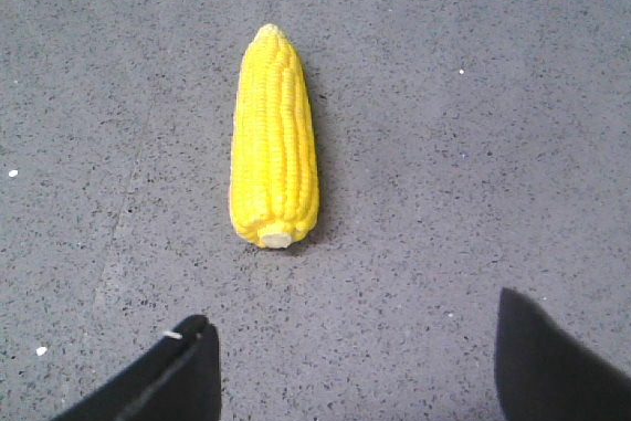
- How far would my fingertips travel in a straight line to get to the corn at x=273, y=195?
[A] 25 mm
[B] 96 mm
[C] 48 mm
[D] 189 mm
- D
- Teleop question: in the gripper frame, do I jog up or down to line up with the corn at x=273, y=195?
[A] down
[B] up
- A
